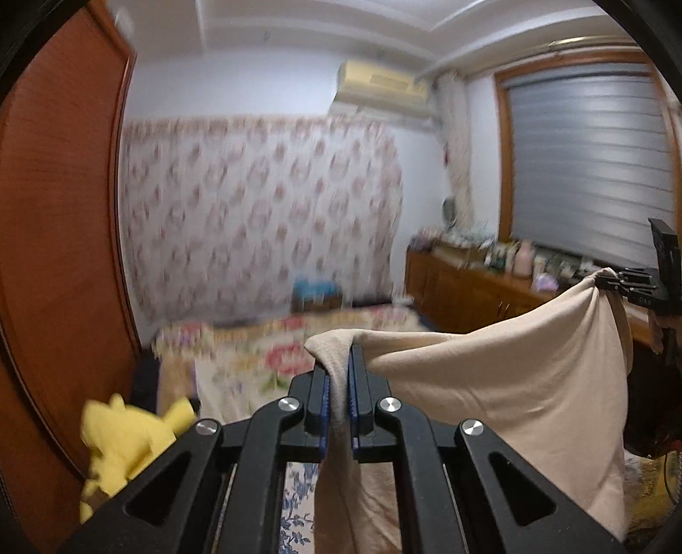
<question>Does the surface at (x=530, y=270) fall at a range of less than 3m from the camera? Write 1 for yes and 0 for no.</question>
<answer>1</answer>
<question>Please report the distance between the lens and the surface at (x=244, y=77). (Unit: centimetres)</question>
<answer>154.2</answer>
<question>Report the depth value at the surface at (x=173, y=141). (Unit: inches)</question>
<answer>57.9</answer>
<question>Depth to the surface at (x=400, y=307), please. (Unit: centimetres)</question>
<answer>166.5</answer>
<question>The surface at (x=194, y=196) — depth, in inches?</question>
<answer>64.9</answer>
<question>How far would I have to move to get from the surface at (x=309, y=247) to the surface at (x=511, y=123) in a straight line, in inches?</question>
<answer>78.7</answer>
